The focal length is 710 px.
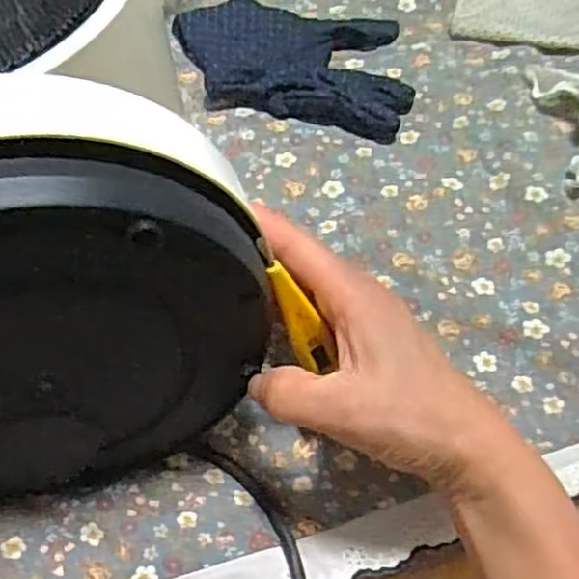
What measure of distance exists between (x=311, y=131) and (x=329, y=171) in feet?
0.104

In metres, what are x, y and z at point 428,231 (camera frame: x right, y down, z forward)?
(0.078, -0.031, 0.410)

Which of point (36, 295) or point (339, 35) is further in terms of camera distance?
point (339, 35)

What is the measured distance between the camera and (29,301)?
31.5 cm

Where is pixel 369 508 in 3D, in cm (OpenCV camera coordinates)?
(3.9, 10.9, 34.2)

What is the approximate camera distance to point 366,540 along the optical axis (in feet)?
1.114

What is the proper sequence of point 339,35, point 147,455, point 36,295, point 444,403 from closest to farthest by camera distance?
point 444,403
point 36,295
point 147,455
point 339,35

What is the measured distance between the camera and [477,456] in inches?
10.91

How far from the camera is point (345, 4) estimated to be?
1.741 feet

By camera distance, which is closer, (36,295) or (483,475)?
(483,475)

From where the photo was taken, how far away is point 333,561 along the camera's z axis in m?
0.334

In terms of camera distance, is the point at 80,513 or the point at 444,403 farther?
the point at 80,513

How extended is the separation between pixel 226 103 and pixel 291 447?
0.234 meters

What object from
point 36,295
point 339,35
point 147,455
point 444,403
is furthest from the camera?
point 339,35

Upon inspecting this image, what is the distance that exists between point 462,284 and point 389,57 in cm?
18.4

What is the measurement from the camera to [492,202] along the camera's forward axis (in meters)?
0.421

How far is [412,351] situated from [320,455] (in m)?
0.096

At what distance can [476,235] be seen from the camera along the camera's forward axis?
16.07 inches

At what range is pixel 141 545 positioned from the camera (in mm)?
322

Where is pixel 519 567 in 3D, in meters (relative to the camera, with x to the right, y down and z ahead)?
(0.088, 0.108, 0.266)

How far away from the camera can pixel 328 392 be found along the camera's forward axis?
10.74 inches

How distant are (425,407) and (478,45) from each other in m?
0.314

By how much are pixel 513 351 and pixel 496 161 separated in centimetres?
12.2
